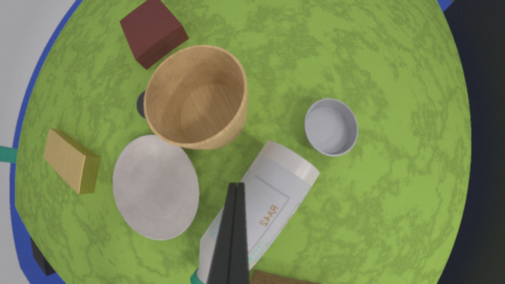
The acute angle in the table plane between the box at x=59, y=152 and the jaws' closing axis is 19°.
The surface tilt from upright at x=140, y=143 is 62°.
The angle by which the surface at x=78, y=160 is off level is 0°.
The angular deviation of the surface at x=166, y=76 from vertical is 3°.
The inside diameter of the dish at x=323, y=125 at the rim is 6.3 cm.
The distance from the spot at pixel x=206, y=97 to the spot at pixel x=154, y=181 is 12.5 cm.
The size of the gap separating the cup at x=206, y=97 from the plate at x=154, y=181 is 0.9 cm.
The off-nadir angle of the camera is 8°.
